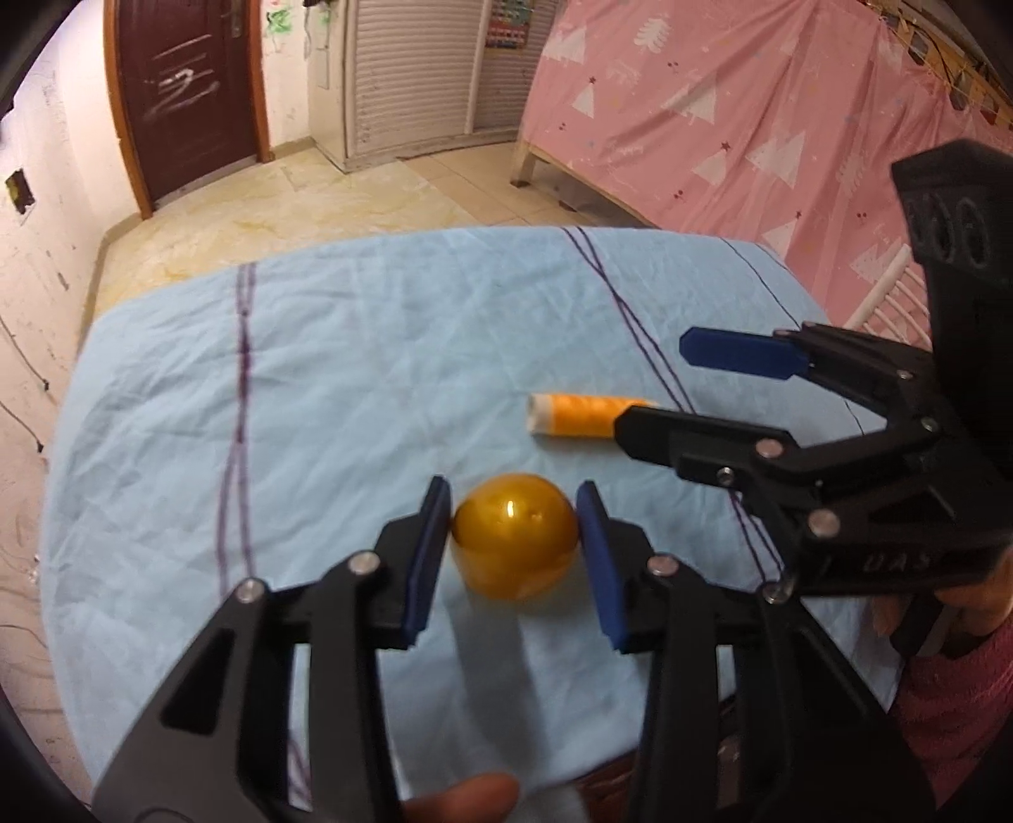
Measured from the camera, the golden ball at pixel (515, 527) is 3.9 inches away.
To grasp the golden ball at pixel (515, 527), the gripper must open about 1.4 inches.
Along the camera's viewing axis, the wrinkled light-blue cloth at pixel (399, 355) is 6.6 inches out.
